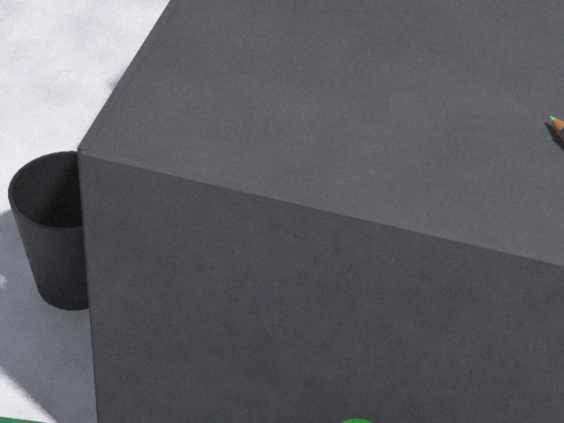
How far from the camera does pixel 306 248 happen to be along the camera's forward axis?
562mm

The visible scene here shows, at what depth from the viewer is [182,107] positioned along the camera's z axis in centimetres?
59.1

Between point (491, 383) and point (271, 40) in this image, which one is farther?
point (271, 40)

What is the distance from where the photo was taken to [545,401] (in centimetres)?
59.2

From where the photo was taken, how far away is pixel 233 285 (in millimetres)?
594

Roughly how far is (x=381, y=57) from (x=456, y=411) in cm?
20.7

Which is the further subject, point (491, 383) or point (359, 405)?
point (359, 405)

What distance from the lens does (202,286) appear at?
1.974ft

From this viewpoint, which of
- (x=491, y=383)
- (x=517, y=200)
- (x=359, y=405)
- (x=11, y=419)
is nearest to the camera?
(x=517, y=200)

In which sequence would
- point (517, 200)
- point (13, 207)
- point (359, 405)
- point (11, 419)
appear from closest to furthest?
1. point (517, 200)
2. point (359, 405)
3. point (11, 419)
4. point (13, 207)

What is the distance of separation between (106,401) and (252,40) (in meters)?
0.247

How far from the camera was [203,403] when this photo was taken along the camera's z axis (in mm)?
673

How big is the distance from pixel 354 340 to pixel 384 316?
0.092 feet

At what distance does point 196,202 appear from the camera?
1.835 feet

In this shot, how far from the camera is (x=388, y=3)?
2.232ft

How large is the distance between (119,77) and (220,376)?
49.1 centimetres

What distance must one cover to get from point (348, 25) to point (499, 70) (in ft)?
0.307

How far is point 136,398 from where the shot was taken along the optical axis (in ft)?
2.258

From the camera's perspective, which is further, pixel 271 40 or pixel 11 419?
pixel 11 419

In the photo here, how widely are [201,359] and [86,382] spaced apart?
188mm

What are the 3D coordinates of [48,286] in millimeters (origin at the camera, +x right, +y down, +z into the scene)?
(-176, 57, 832)

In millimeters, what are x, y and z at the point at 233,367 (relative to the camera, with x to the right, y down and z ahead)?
(-28, 91, 642)

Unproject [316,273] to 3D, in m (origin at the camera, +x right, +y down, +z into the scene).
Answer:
(0.018, 0.032, 0.572)
